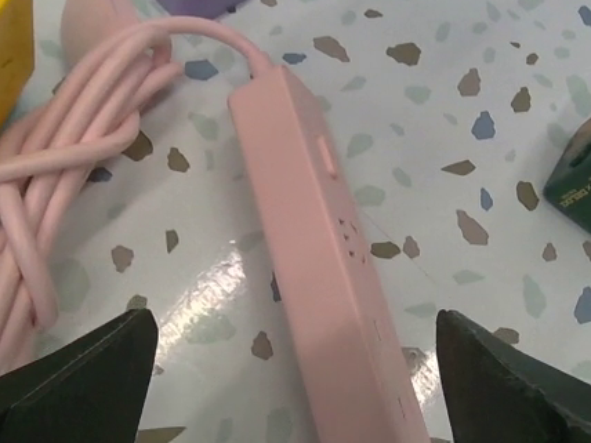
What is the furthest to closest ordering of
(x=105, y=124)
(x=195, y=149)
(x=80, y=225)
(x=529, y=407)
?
(x=195, y=149) > (x=80, y=225) > (x=105, y=124) > (x=529, y=407)

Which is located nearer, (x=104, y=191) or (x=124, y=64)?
(x=124, y=64)

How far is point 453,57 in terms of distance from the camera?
0.951 ft

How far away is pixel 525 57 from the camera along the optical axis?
30.0 cm

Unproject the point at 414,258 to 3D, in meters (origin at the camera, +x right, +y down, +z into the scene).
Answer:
(0.054, 0.017, 0.242)

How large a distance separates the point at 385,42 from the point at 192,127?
0.377 feet

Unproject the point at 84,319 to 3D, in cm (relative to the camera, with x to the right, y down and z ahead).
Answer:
(-8.0, 3.7, 20.8)

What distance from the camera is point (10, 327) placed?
17.4 centimetres

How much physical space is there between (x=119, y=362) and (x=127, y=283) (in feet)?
0.323

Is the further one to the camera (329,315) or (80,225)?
(80,225)

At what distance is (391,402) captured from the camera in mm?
173

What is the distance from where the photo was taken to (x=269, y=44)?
10.62 inches

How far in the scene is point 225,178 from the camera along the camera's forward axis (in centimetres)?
23.9

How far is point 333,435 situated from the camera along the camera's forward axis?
0.569 feet

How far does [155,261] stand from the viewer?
220mm

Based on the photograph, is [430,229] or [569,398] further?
[430,229]

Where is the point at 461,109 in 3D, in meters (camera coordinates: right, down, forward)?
(0.087, -0.058, 0.278)

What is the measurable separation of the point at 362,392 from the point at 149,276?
3.85 inches

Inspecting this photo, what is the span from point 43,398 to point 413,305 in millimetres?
173

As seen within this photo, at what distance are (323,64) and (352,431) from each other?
7.01 inches

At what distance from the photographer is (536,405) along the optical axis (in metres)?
0.081

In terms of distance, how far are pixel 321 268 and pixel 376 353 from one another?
3.4cm

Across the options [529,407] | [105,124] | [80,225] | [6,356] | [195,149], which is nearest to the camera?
[529,407]
